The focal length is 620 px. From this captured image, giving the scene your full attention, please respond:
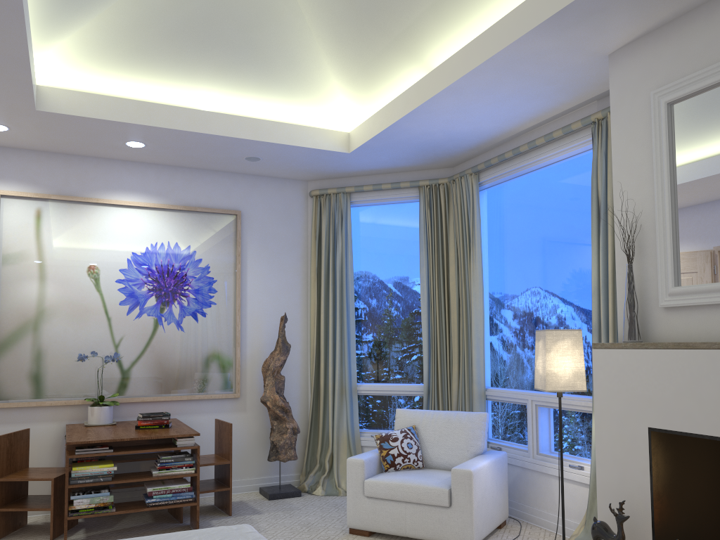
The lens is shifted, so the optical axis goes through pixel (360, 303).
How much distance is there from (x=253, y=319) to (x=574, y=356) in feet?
8.56

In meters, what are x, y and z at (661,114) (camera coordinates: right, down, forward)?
(1.28, -0.80, 2.65)

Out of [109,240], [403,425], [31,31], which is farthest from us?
[109,240]

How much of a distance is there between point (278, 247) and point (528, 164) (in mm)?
2072

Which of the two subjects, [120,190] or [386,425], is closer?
[120,190]

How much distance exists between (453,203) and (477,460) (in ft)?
6.49

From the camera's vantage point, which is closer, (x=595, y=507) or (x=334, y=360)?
(x=595, y=507)

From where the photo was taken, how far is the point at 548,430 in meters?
3.85

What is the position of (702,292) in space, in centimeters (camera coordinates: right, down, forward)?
(136, -4, 247)

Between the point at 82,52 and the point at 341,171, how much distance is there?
200cm

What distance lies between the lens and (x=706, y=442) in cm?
274

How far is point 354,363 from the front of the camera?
4.97 m

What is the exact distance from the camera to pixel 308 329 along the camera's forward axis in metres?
5.12

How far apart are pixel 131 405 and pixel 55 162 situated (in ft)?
5.90

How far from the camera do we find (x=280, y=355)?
477 cm

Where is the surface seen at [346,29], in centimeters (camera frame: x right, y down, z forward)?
(-8, -162, 369)

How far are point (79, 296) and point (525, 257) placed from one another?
10.2 feet

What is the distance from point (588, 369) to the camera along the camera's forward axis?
12.0 feet

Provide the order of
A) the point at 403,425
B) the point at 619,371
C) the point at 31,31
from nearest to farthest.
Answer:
the point at 619,371, the point at 31,31, the point at 403,425

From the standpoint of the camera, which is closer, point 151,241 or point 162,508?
point 162,508

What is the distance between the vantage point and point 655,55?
272 cm

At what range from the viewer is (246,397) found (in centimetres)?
486

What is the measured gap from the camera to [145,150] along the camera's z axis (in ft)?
14.3
